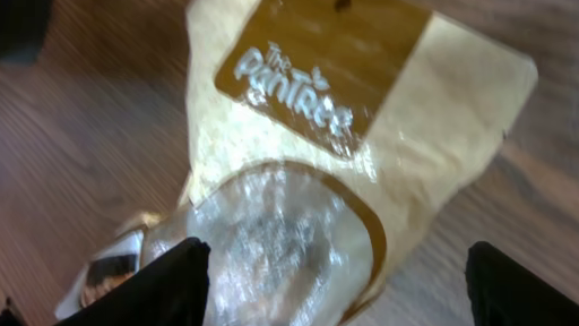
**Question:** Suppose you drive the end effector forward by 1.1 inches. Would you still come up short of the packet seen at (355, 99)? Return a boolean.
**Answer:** True

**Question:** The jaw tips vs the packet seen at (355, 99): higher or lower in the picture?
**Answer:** Lower

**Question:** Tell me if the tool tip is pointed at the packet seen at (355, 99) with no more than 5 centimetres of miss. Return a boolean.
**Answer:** True

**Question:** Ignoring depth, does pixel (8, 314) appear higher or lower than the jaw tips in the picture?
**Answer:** Lower

